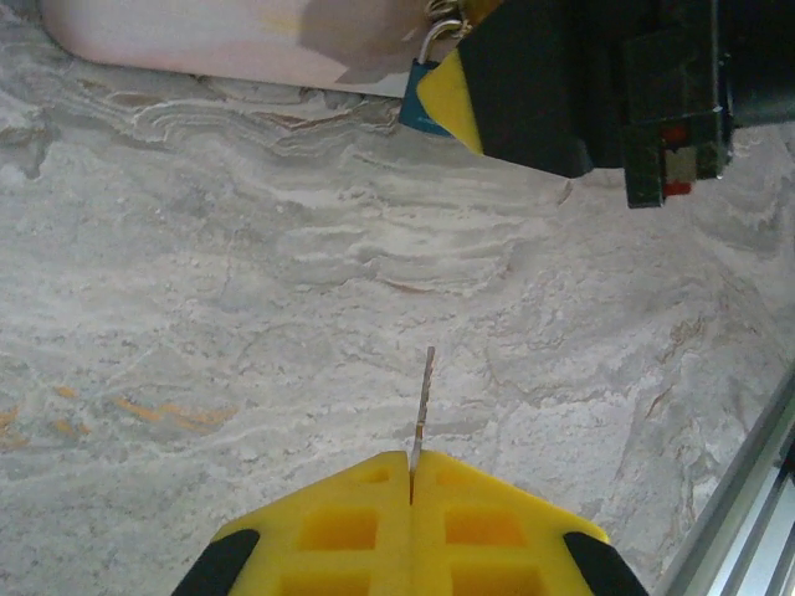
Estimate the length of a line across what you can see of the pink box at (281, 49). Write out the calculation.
Actual size: about 12.5 cm
Edge pixels: (65, 49), (419, 49)
Apparent size = 419 - 65 = 354 px
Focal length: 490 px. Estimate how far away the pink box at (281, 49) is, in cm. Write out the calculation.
Depth = focal length * actual size / apparent size = 490 * 12.5 / 354 = 17.3 cm
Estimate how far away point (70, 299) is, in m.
0.135
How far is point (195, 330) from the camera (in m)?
0.151
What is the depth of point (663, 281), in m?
0.319
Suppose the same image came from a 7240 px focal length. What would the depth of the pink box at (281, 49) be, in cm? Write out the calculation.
Depth = focal length * actual size / apparent size = 7240 * 12.5 / 354 = 255.6 cm
